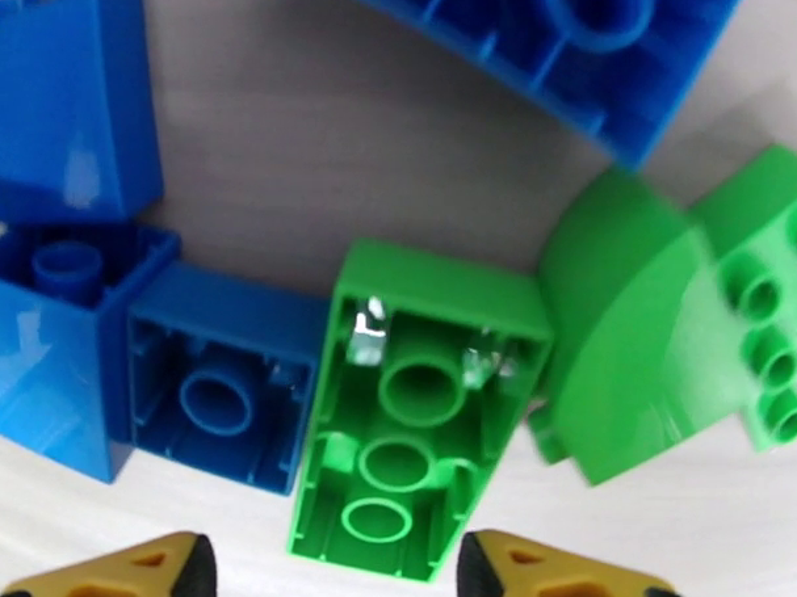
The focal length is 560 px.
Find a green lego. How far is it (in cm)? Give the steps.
Position in the image: (439, 341)
Edge pixels: (317, 393), (509, 437)
Size in the image = √((509 - 317)² + (437 - 393)²) = 197 px
Actual size ≈ 2.9 cm
Distance = focal length × actual size / size in the image = 560 × 2.9 / 197 = 8.2 cm
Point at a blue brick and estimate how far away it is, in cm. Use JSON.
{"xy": [223, 347], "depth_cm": 8.7}
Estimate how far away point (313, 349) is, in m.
0.081
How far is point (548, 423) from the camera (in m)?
0.072
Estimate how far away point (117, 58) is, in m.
0.074
